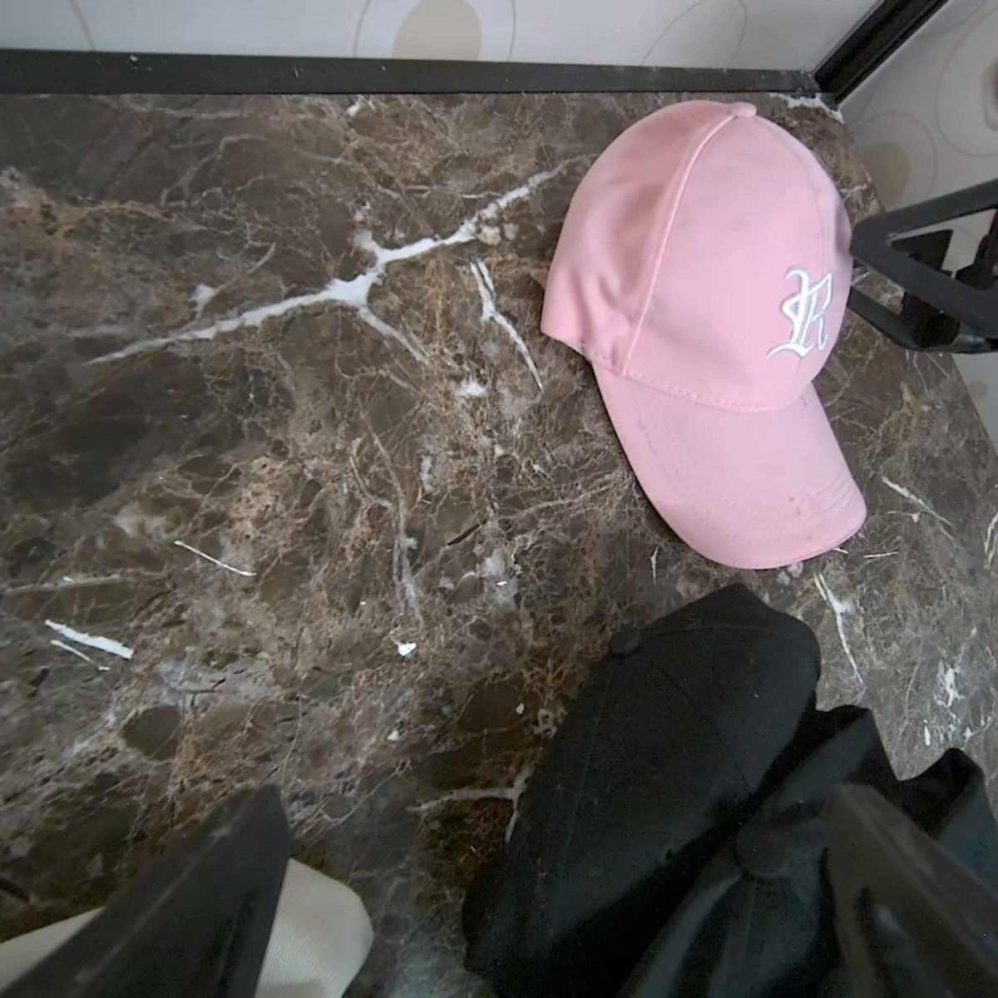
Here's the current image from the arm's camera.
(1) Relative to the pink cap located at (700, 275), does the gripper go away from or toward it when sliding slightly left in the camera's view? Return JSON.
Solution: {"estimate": "away from"}
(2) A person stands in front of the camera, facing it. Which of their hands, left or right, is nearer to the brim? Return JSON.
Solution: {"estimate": "left"}
